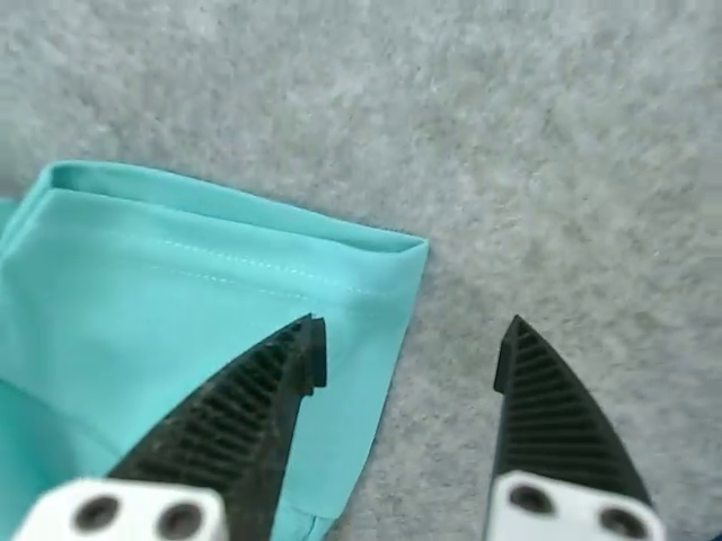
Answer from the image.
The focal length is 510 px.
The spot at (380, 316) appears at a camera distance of 0.153 meters.
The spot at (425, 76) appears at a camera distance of 0.126 meters.
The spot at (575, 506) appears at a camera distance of 0.074 meters.
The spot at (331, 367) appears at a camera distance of 0.161 meters.
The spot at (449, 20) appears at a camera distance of 0.121 meters.
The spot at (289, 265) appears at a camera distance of 0.148 meters.
